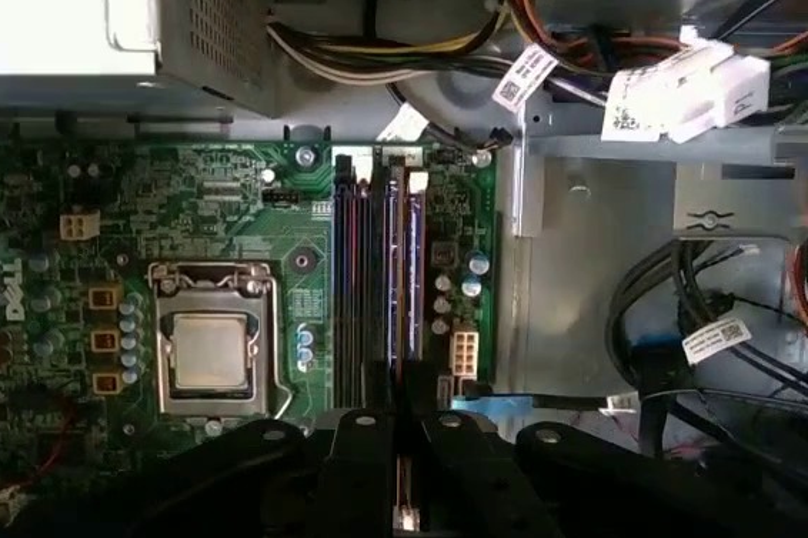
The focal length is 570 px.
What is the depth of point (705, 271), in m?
0.258
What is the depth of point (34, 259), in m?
0.229
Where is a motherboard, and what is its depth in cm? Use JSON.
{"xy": [114, 301], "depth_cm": 22.9}
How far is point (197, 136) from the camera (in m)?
0.234
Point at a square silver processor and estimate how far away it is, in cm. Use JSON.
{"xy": [210, 338], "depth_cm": 23.4}
